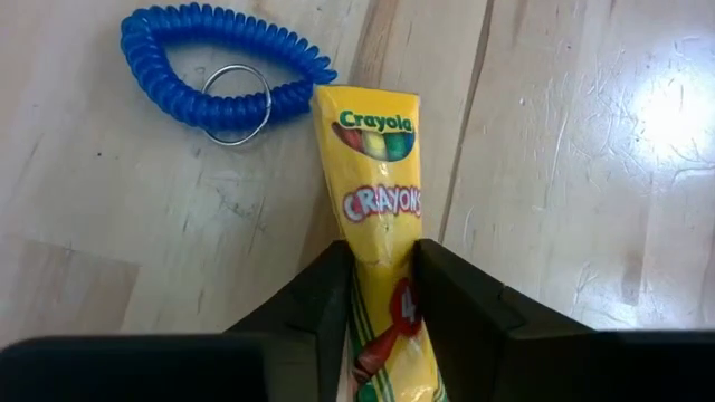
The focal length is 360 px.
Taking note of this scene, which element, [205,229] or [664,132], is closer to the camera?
[205,229]

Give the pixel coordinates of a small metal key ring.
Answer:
(236, 106)

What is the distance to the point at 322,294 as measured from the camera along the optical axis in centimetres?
7.2

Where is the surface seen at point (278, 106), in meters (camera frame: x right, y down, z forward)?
(-0.023, -0.028, 0.110)

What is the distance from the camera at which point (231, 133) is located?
4.34 inches

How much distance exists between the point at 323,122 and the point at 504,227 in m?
0.08

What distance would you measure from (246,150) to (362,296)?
0.188 ft

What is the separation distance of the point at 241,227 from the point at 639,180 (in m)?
0.15

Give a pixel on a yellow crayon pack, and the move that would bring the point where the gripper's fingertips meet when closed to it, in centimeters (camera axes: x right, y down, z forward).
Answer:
(380, 168), offset (-0.4, -2.7, -1.2)

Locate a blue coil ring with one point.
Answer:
(213, 72)

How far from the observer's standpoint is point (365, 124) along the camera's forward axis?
0.323 ft

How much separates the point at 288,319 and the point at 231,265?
0.175 ft

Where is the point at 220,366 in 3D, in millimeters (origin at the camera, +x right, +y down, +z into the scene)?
(-13, 16, 34)

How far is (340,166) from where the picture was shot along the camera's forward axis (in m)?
0.10

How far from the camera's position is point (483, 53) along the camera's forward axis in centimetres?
13.6

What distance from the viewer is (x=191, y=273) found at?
106 mm

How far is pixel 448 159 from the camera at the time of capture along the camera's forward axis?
0.13m

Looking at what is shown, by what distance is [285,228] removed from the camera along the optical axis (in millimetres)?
114

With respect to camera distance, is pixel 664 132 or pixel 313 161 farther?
pixel 664 132
